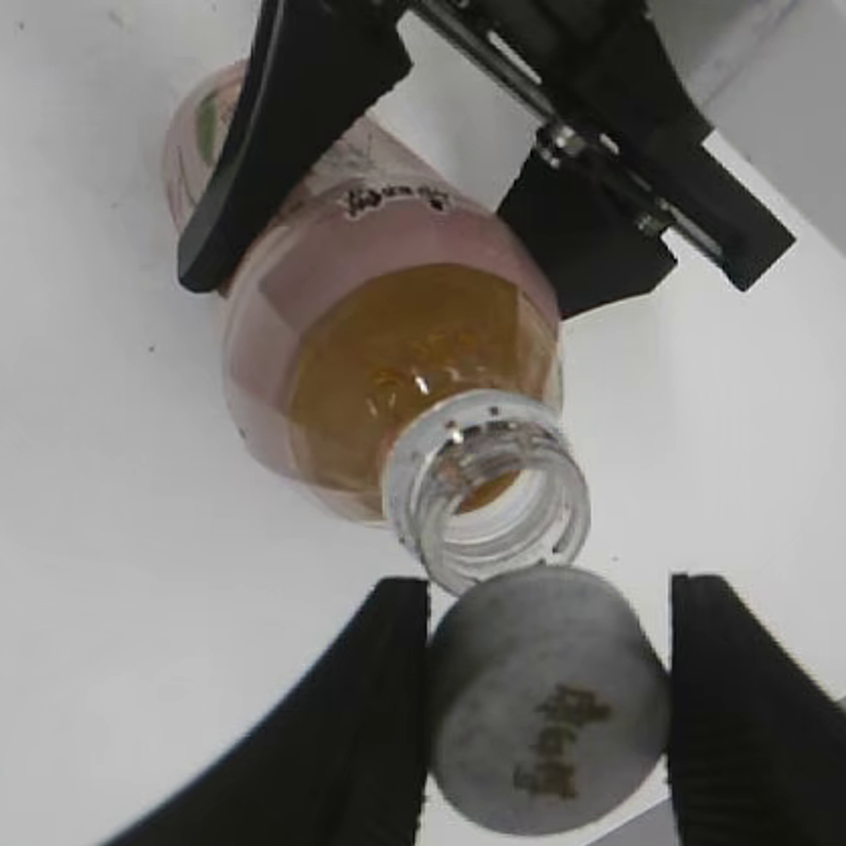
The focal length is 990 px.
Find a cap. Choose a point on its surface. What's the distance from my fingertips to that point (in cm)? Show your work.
Where the fingertips would meet: at (554, 657), depth ≈ 12.1 cm
Cap: at (549, 701), depth ≈ 10.9 cm
Ahead = object depth − fingertip depth = 10.9 − 12.1 = -1.2 cm
Right of the fingertips ≈ 0.0 cm
Down from the fingertips ≈ 0.2 cm
Straight-line distance = √(ahead² + right² + down²) = √((-1.2)² + 0.0² + 0.2²) = 1.2 cm
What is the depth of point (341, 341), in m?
0.15
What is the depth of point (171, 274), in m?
0.31
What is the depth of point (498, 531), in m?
0.14
